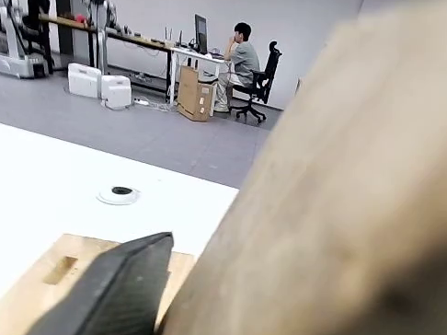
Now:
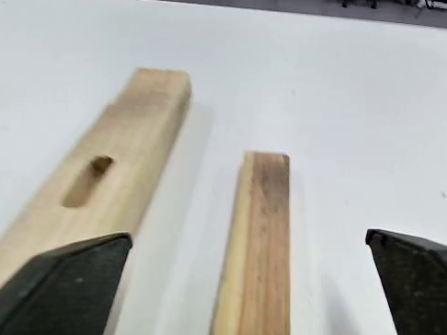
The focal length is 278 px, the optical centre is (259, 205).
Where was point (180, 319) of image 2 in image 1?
out of view
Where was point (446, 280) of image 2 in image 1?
on the gripper
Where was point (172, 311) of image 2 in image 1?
out of view
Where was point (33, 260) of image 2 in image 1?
on the gripper
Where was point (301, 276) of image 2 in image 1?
out of view
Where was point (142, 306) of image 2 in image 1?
out of view
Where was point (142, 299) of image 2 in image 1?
out of view
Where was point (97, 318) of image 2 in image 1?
on the gripper
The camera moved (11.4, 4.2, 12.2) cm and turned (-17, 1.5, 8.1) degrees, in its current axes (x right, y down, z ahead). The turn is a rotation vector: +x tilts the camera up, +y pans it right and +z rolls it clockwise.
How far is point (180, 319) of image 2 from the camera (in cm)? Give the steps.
Match in image 1: out of view, so can't triangulate
Estimated depth ≈ 10.7 cm
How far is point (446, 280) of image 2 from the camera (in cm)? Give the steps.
Match in image 1: it moves with the camera, so can't triangulate
Estimated depth ≈ 6.2 cm
